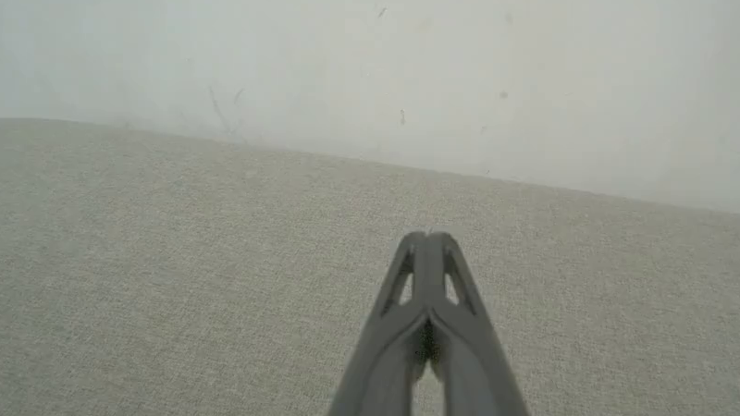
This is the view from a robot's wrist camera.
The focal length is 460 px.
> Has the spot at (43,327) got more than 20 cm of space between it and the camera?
yes
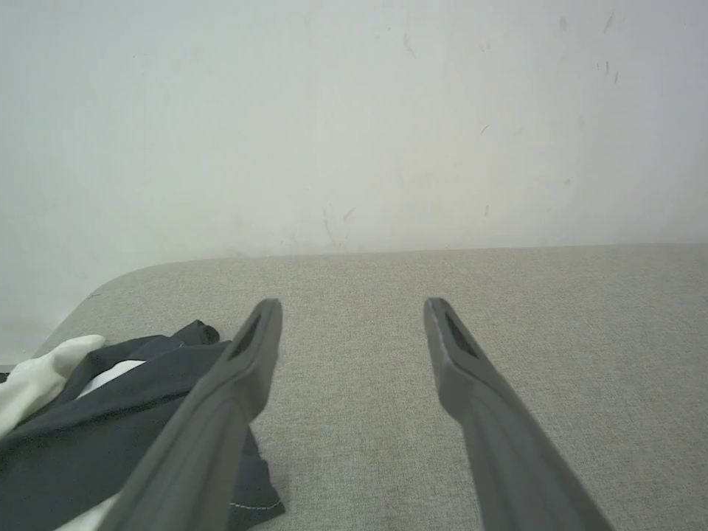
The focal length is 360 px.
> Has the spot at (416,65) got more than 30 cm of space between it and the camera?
yes
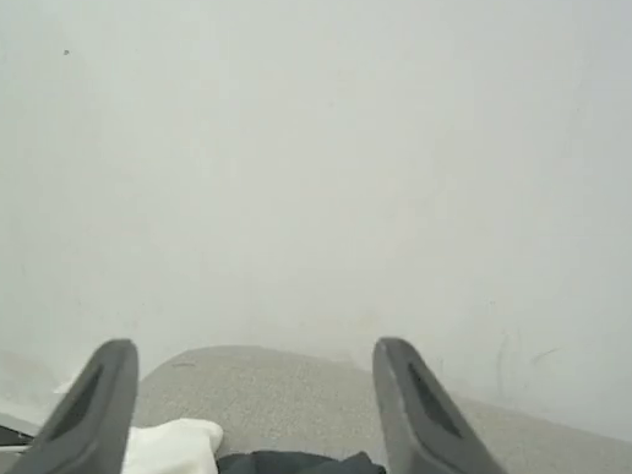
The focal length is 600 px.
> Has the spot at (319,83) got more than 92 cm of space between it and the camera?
no
